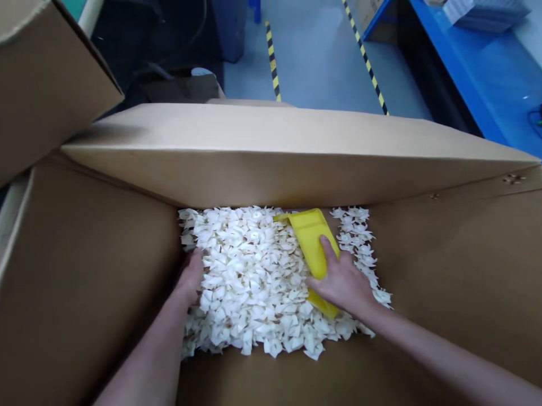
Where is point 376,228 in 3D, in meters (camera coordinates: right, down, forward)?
(0.298, 0.097, 0.502)

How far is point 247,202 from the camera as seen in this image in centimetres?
42.2

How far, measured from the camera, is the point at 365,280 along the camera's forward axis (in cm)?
29.9

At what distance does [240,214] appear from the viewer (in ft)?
1.337

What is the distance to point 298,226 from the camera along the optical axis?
1.092 feet

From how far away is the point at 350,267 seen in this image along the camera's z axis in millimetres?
312

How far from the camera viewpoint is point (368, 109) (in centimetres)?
125.0

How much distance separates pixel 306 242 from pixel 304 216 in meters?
0.064

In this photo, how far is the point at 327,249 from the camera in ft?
1.061

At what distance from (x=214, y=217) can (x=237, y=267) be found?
152 millimetres

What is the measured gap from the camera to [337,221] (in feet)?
1.793

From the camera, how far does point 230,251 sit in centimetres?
39.6

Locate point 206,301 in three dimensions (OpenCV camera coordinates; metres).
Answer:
(-0.121, 0.248, 0.342)

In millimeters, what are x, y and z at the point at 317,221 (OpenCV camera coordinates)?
(90, 46, 343)
